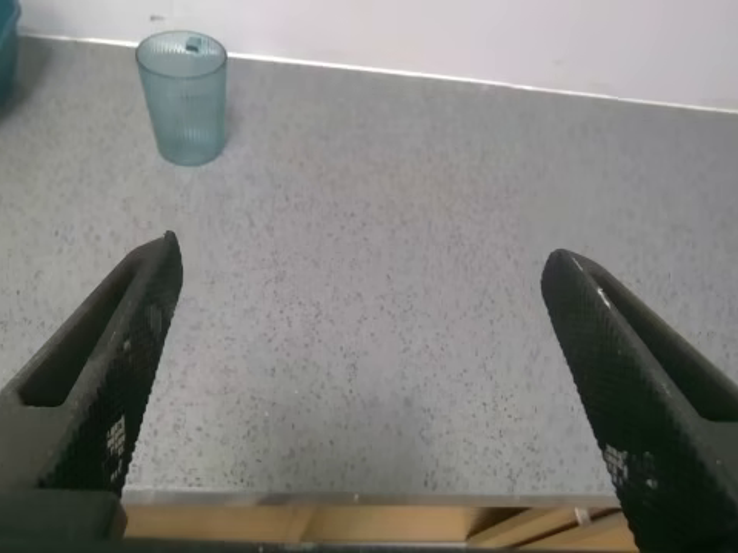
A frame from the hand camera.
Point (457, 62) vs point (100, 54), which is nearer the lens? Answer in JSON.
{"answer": "point (100, 54)"}

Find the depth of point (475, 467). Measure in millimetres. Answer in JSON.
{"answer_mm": 386}

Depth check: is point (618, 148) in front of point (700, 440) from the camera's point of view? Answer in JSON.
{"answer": false}

